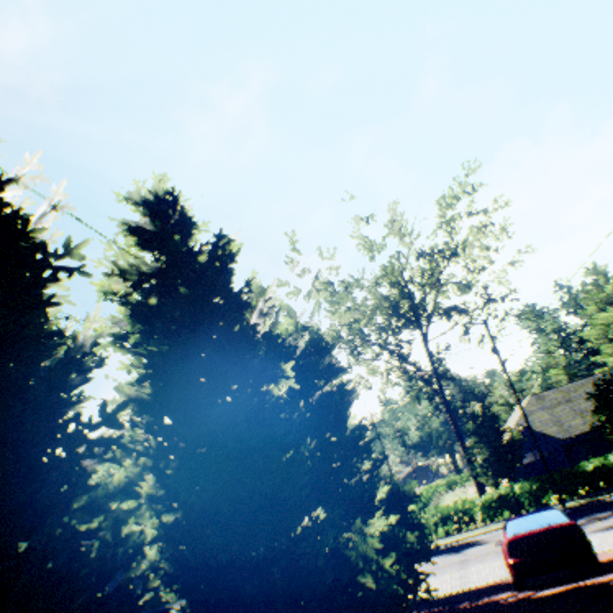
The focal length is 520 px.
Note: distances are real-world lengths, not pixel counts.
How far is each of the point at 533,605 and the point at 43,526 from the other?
31.0ft

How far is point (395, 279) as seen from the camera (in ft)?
119

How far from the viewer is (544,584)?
11.7m

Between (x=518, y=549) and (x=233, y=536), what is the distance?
7.15 meters

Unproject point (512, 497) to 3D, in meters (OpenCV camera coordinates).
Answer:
(13.23, 12.36, 33.16)

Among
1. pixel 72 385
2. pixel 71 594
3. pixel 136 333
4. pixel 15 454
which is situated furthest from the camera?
pixel 136 333

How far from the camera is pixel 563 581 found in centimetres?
1137

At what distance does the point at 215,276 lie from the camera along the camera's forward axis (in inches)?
432

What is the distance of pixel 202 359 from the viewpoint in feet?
32.9

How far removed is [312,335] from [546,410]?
3296 centimetres

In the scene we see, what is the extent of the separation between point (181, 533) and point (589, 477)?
31.6 m

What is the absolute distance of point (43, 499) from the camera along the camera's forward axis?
13.6 feet

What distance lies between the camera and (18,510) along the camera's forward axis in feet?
12.9

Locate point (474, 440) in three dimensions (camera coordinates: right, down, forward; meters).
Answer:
(9.98, 8.01, 30.85)

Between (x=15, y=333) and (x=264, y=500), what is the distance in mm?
6066

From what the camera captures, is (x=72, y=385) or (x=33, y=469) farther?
(x=72, y=385)

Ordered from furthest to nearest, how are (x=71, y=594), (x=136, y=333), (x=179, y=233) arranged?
(x=179, y=233)
(x=136, y=333)
(x=71, y=594)

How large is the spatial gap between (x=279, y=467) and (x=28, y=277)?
5053 mm

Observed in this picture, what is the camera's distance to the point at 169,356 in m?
9.12

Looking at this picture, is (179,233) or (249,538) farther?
(179,233)

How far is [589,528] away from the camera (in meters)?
22.3

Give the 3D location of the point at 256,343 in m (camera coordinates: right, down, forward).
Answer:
(-0.96, 0.72, 9.89)

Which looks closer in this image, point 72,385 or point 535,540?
point 72,385
